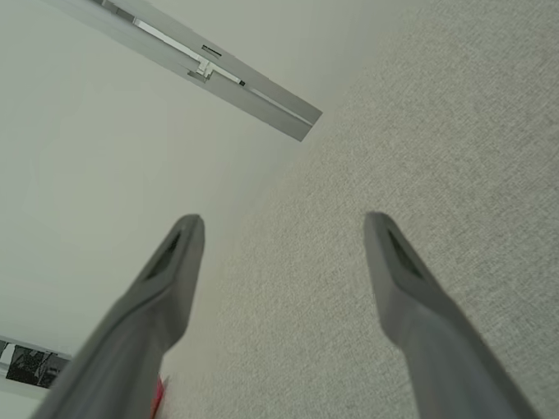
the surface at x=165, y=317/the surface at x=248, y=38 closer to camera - The surface at x=165, y=317
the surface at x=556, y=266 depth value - 16.8 cm
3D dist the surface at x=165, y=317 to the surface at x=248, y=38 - 67.9 cm
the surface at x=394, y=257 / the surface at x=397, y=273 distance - 0.5 cm
